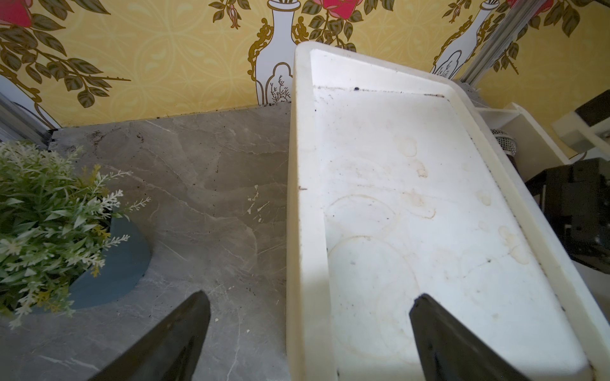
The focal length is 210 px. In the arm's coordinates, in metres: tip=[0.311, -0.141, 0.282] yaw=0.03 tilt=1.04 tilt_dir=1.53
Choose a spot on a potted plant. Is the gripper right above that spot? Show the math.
Potted plant: at (60, 213)
Going straight down, the gripper lands at: (306, 305)
Error right in the image: about -0.217 m
Error up in the image: about 0.078 m
Image right, in the arm's axes = (cos(yaw), sin(yaw)) = (cos(0.03), sin(0.03)) = (1.000, 0.030)
Image up, in the arm's axes = (-sin(yaw), cos(yaw)) = (-0.030, 1.000)
Move = error right * image right + error up * image up = -0.217 * (1.000, 0.030) + 0.078 * (-0.030, 1.000) = (-0.219, 0.071) m
Target = tip + move = (0.311, -0.141) + (-0.219, 0.071) = (0.092, -0.070) m
Length of the move = sqrt((-0.219)^2 + 0.071^2) = 0.230 m
Lined up (within 0.02 m)? 0.230 >= 0.02, so no
